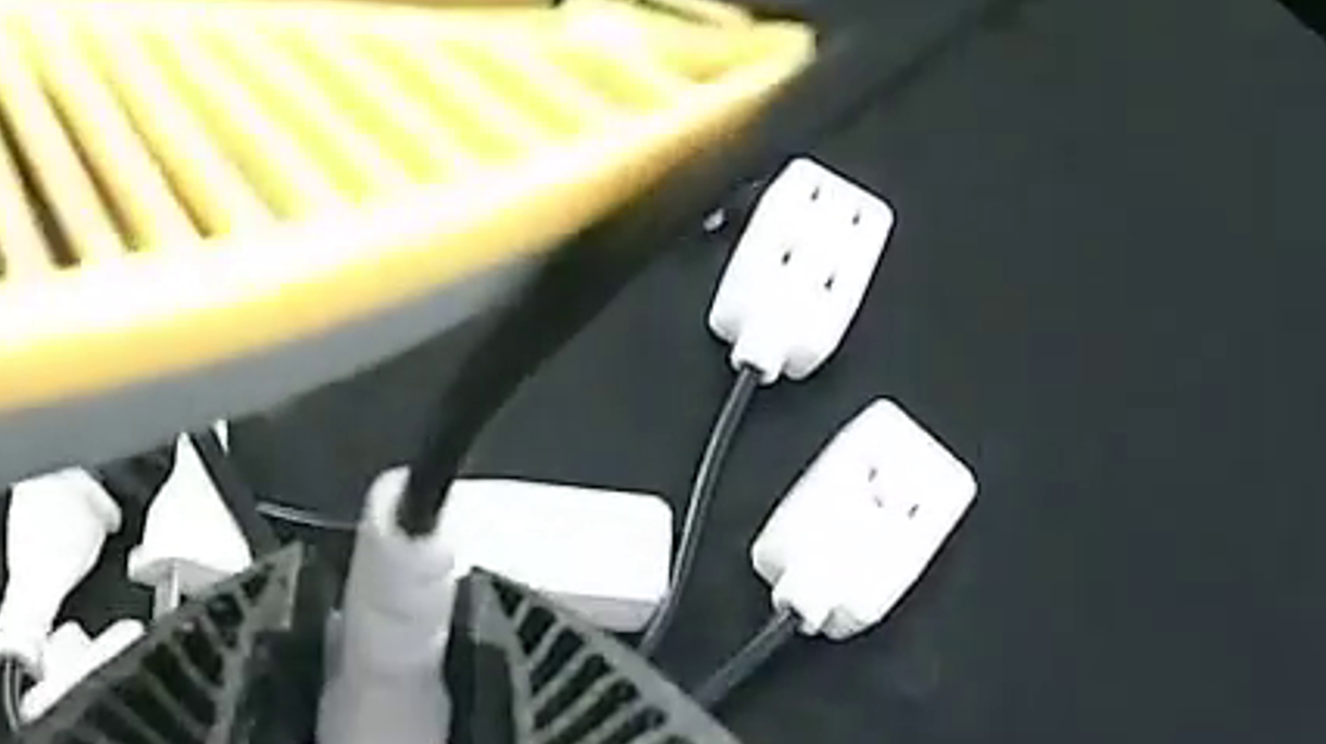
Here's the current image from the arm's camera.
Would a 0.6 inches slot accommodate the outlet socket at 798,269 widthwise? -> Nope.
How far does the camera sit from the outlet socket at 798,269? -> 0.334 metres.
